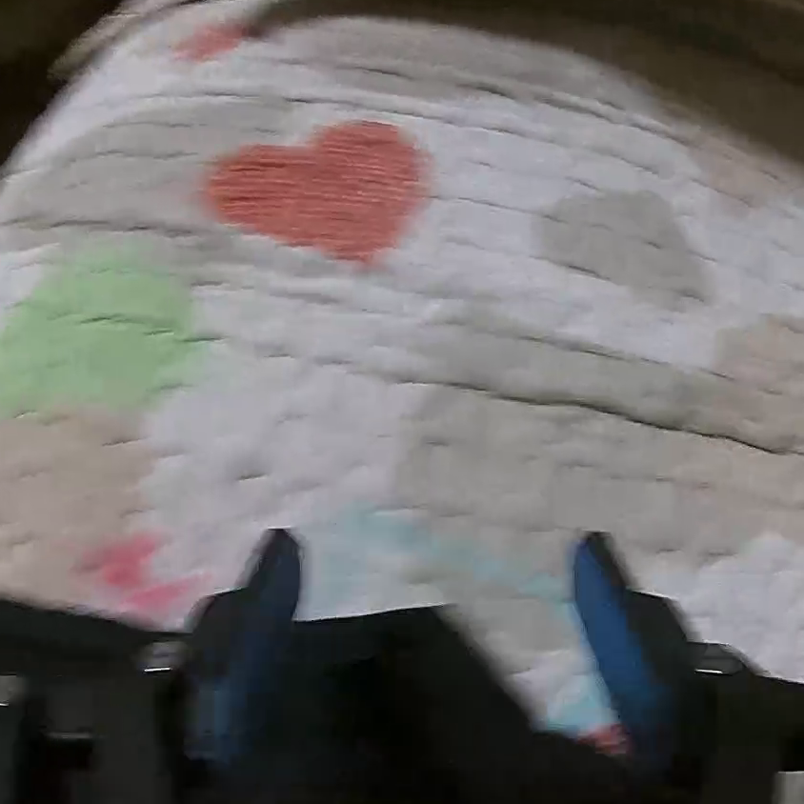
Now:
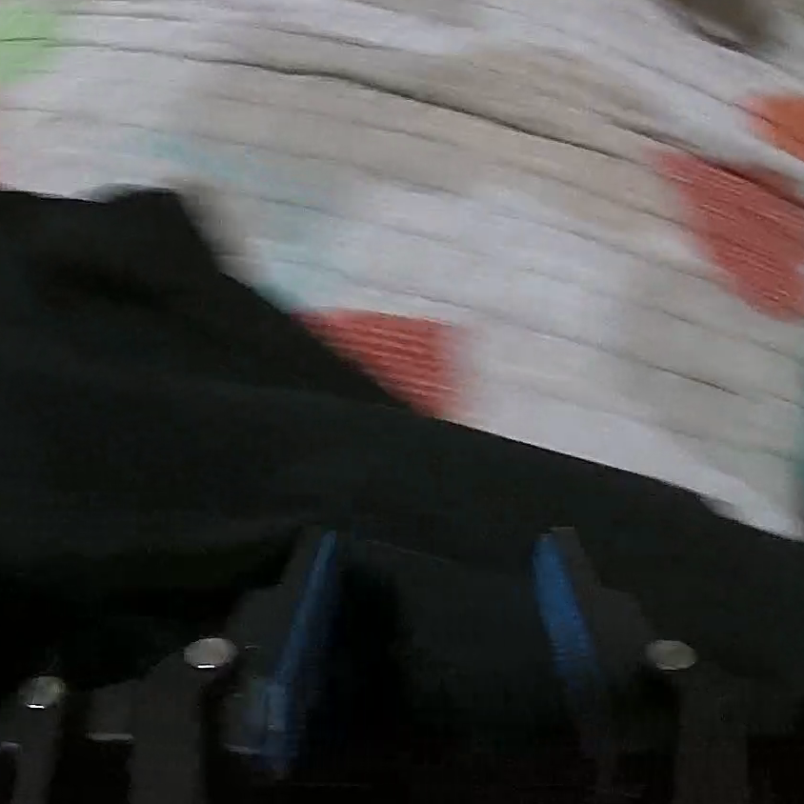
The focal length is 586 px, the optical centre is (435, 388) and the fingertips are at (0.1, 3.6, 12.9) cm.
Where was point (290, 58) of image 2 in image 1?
[517, 378]
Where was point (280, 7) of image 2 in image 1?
[487, 288]
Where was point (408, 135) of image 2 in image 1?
[672, 486]
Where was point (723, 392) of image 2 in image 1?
out of view
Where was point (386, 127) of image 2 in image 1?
[648, 477]
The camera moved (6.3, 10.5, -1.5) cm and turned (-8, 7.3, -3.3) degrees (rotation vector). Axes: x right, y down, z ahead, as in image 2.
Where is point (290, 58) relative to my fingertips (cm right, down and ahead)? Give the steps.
Match in image 1: (517, 378)
Lens distortion: too large to triangulate
Estimated depth ≈ 20.7 cm
Right of the camera ≈ -5.9 cm
Down from the camera ≈ -13.5 cm
From the fingertips = (right, down, depth) − fingertips = (-5.9, -13.5, 20.7) − (0.1, 3.6, 12.9) = (-6.0, -17.1, 7.8) cm
If I closed now, would that point be between the fingertips? no
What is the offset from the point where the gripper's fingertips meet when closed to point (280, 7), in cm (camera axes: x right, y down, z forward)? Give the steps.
Match in image 1: (487, 288)
Lens distortion: too large to triangulate
Estimated depth ≈ 21.4 cm
Right of the camera ≈ -6.9 cm
Down from the camera ≈ -17.0 cm
From the fingertips = (right, down, depth) − fingertips = (-6.9, -17.0, 21.4) − (0.1, 3.6, 12.9) = (-7.0, -20.6, 8.5) cm
If I closed now, would that point be between the fingertips? no
